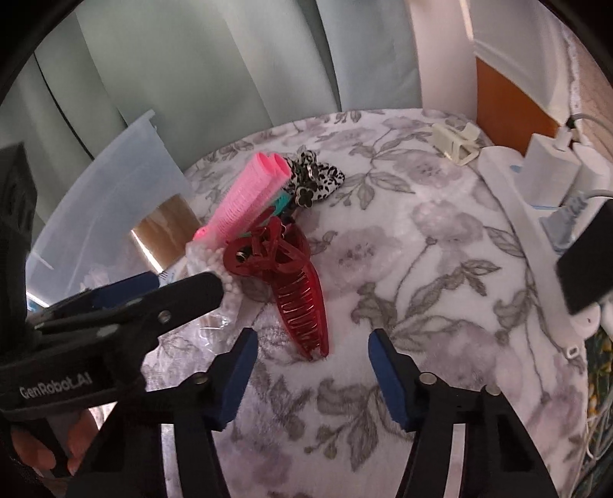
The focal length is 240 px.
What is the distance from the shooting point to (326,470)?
102 mm

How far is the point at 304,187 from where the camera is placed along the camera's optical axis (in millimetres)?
196

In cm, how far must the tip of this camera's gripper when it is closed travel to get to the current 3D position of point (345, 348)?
2.9

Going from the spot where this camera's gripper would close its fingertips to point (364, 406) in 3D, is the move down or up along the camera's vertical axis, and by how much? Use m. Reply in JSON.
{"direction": "down", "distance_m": 0.044}

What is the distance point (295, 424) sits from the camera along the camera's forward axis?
4.91 inches

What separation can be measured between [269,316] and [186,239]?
117mm

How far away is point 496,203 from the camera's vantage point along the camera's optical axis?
6.11 inches

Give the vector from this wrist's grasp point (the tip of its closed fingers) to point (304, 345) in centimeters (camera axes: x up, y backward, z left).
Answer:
(-1.3, -1.8, 0.4)

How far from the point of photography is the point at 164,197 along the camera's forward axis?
0.276 metres

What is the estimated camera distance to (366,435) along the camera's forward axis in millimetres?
109

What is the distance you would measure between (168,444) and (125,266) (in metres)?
0.203

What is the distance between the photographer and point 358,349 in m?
0.139

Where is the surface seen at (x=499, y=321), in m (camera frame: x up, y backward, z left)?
(-0.034, -0.113, -0.122)

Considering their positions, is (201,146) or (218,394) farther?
(201,146)

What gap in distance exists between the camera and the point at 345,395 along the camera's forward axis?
4.97 inches

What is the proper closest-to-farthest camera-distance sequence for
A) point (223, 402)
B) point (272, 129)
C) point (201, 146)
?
point (223, 402) < point (272, 129) < point (201, 146)

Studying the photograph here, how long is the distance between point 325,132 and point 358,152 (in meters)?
0.088

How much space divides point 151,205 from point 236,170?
0.137m

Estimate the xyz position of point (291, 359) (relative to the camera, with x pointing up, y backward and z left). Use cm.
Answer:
(-6.0, -15.0, 1.2)

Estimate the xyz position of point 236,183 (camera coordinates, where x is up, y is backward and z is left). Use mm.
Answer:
(53, -135, 45)

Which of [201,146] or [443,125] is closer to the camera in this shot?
[443,125]

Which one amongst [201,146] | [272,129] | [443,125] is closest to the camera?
[443,125]

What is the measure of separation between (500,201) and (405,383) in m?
0.183

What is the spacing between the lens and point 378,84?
0.832 feet

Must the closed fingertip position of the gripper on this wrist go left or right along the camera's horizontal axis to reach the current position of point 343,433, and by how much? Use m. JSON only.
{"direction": "right", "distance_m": 0.019}

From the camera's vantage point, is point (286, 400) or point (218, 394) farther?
point (286, 400)

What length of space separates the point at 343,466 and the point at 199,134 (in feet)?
1.598
